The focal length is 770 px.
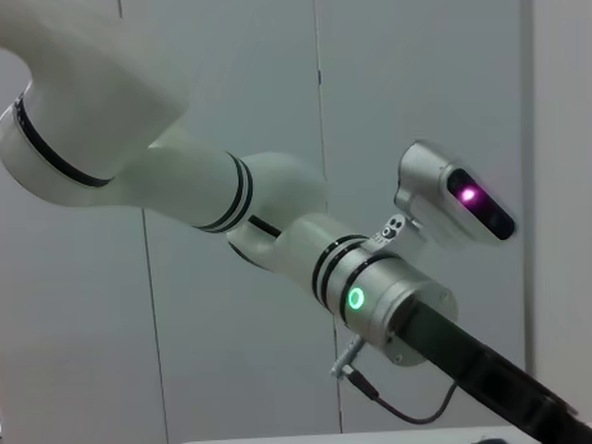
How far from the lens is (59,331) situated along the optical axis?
1447 millimetres

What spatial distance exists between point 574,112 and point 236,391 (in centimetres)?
77.9

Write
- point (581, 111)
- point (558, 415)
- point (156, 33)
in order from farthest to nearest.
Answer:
point (156, 33) → point (581, 111) → point (558, 415)

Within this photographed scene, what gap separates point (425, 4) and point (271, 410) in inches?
30.46

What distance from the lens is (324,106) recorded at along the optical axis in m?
1.269

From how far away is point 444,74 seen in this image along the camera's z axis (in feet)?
4.106

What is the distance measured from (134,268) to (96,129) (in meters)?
0.947

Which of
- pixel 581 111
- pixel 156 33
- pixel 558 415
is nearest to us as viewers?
pixel 558 415

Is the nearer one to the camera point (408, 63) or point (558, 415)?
point (558, 415)

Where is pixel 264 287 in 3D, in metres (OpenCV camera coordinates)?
(-0.057, 0.119, 1.393)

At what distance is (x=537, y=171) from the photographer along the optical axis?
1.224m

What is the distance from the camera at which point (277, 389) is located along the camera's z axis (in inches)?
56.80

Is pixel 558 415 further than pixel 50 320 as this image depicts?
No

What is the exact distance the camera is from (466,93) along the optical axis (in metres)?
1.256

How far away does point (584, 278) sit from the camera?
1076 millimetres

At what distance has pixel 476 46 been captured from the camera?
1.239 metres

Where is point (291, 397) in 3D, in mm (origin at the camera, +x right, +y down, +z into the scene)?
(-8, 330, 1445)

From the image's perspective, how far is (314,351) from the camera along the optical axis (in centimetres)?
141.5

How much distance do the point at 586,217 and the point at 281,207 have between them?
56.2 centimetres

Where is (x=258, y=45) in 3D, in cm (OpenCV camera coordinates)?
(-6.1, -28.5, 125.5)

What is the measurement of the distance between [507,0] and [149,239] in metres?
0.717

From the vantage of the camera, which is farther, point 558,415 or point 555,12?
point 555,12

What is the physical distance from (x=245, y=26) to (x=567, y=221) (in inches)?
22.76
